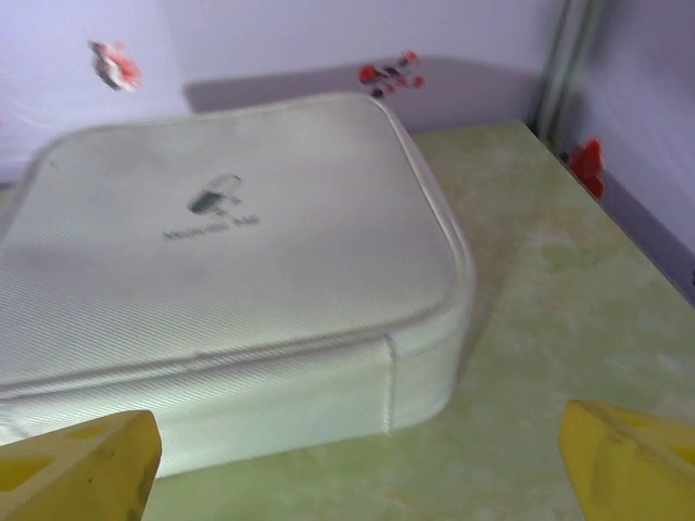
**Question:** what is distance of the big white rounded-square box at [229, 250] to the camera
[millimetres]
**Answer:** 214 millimetres

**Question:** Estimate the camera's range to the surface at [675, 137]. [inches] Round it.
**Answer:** 13 inches

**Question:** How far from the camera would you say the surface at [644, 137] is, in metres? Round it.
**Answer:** 0.37 metres

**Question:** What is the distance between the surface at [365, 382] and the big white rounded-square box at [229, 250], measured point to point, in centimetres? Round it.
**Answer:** 9 centimetres

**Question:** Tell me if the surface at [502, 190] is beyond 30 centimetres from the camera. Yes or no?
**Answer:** Yes

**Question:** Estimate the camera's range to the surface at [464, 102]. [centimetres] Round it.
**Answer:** 47 centimetres

